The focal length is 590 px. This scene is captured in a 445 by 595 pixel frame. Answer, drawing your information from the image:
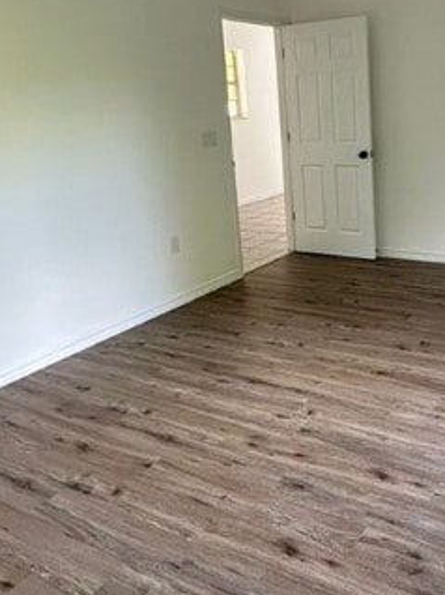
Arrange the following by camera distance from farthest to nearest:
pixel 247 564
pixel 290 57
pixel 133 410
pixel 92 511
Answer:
pixel 290 57
pixel 133 410
pixel 92 511
pixel 247 564

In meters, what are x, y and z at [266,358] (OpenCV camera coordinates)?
(0.28, 0.33, 3.48)

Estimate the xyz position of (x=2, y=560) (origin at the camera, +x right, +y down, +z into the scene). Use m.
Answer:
(-0.68, 0.84, 2.29)

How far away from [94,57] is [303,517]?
2.90 m

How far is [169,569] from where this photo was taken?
210 centimetres

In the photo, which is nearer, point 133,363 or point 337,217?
point 133,363

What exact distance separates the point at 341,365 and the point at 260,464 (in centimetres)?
91

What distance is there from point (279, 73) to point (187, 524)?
4061 mm

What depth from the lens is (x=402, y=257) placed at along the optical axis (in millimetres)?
5007

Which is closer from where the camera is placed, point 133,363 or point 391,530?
point 391,530

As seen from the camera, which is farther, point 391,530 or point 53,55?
point 53,55

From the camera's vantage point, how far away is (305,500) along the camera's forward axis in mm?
2289

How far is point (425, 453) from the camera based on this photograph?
7.92 feet

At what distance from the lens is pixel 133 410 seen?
123 inches

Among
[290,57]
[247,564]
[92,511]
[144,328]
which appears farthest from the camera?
[290,57]

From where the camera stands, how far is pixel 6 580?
220 centimetres

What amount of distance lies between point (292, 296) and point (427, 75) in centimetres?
209

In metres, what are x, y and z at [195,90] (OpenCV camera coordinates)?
(-0.18, -1.55, 4.34)

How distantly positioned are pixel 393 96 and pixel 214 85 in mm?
1495

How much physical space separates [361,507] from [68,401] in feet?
5.60

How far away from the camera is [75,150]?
371 centimetres

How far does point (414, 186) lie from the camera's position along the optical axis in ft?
15.5

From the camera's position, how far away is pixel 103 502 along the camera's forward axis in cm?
249
